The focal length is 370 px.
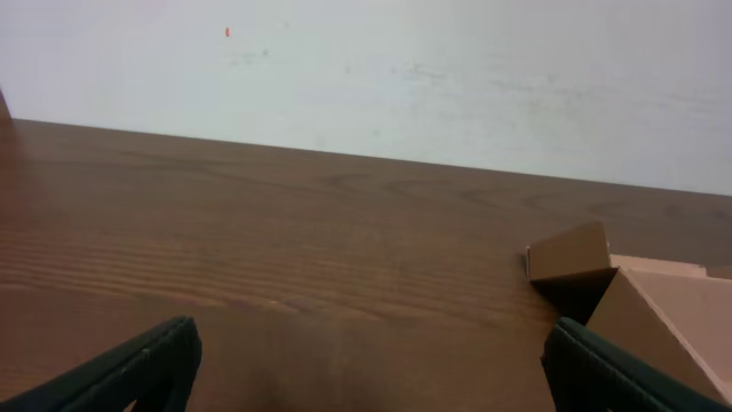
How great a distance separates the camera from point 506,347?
0.31 m

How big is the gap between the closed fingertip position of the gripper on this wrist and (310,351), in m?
0.21

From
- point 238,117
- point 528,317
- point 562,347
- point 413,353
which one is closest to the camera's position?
point 562,347

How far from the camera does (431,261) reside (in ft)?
1.32

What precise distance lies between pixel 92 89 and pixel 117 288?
41.4cm

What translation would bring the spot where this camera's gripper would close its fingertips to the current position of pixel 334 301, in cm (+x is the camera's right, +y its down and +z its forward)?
(-3.0, 5.2, 24.1)

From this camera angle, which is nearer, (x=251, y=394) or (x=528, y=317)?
(x=251, y=394)

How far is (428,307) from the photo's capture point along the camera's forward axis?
0.34m

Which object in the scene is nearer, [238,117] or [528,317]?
[528,317]

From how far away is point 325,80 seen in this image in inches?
21.66

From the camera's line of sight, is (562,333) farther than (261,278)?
No

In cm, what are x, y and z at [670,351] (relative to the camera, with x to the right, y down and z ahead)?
(16.3, 7.9, 19.8)

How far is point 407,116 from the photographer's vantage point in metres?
0.57

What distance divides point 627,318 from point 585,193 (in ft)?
1.37

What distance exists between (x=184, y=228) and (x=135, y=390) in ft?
1.19

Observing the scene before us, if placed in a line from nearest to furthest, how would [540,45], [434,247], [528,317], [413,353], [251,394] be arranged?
[251,394], [413,353], [528,317], [434,247], [540,45]

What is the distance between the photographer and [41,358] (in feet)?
0.84

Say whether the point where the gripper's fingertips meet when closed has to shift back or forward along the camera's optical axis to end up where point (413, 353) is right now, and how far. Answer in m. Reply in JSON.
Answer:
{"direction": "forward", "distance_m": 0.203}

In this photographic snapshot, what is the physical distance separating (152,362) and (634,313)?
0.26 meters

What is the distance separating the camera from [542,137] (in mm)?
584

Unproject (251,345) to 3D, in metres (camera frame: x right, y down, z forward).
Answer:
(-0.091, 0.107, 0.285)

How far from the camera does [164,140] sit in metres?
0.59

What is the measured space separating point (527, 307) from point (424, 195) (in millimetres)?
219

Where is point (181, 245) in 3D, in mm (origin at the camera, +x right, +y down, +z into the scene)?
(-191, 40, 377)

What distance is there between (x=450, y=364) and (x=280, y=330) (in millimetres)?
138

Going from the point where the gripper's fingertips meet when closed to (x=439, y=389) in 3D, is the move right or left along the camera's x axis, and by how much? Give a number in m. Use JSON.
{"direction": "right", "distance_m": 0.053}

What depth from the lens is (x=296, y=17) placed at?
1.672ft
